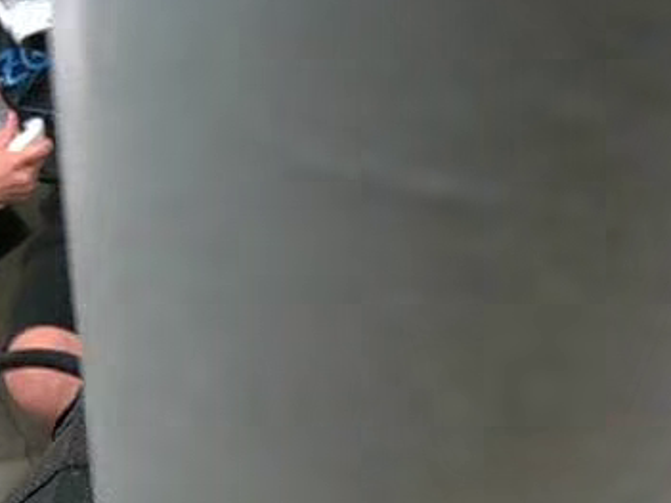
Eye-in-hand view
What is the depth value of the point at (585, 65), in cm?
Roughly 4.2 centimetres from the viewpoint.
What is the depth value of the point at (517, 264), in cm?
Roughly 4.5 centimetres from the viewpoint.
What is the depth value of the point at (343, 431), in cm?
Roughly 4.8 centimetres from the viewpoint.
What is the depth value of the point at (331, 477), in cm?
Roughly 5.0 centimetres from the viewpoint.
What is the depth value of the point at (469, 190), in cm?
Roughly 4.3 centimetres from the viewpoint.
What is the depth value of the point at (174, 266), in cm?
Roughly 4.8 centimetres from the viewpoint.
